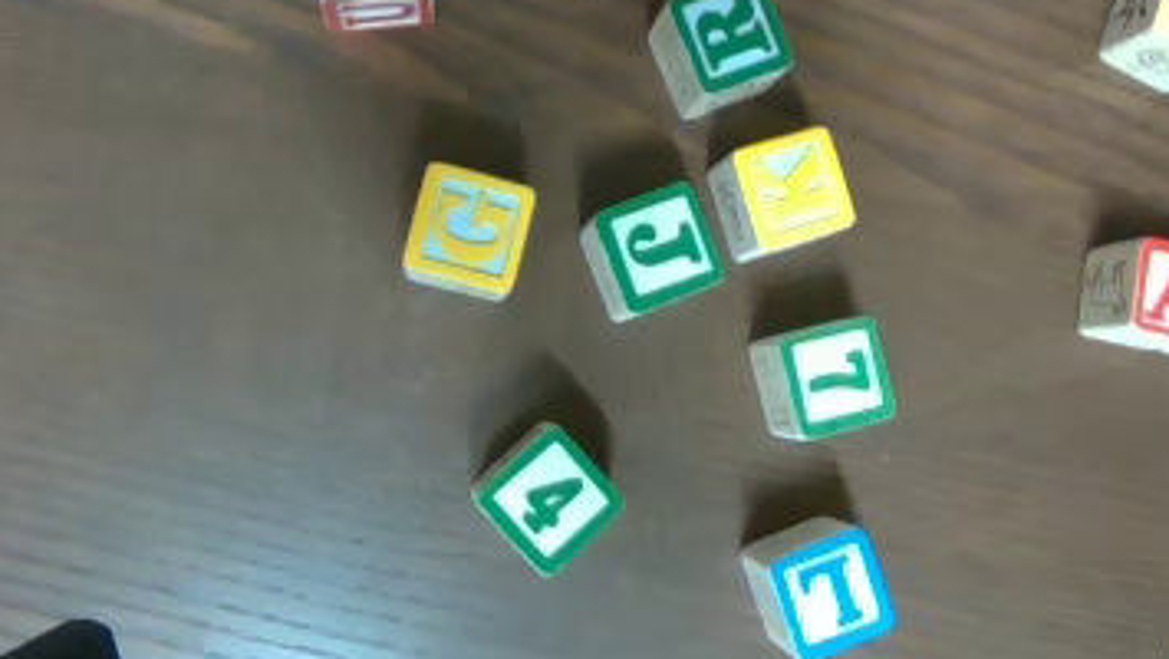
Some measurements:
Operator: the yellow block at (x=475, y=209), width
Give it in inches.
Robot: That'd be about 1.2in.
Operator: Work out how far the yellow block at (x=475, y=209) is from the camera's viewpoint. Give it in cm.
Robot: Around 28.7cm.
